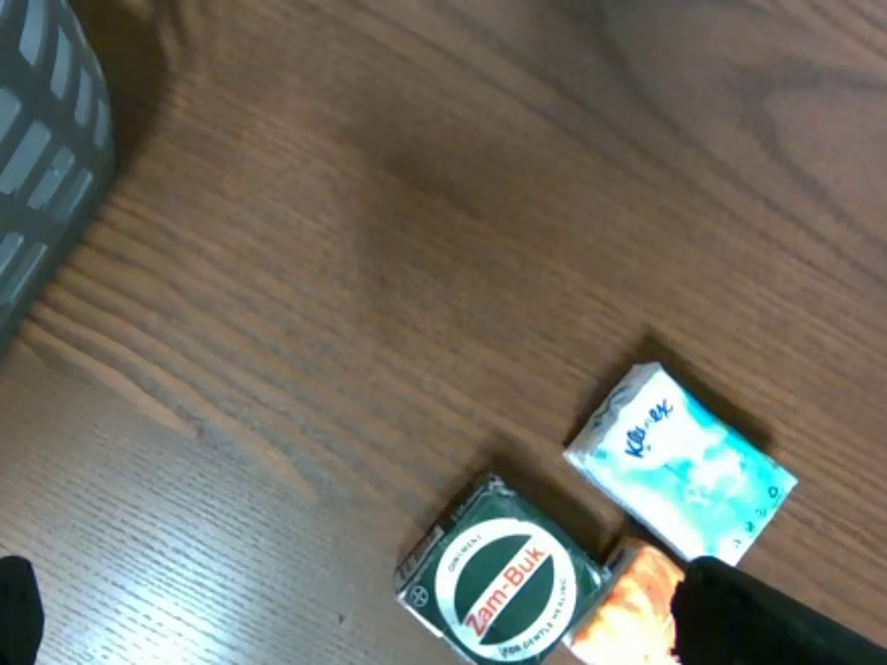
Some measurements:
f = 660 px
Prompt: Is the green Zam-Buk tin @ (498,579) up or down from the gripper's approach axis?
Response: Shift down.

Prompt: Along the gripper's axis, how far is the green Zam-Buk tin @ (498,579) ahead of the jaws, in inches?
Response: 5.0 inches ahead.

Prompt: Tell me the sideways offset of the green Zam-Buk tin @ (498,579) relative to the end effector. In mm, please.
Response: Around 58 millimeters right.

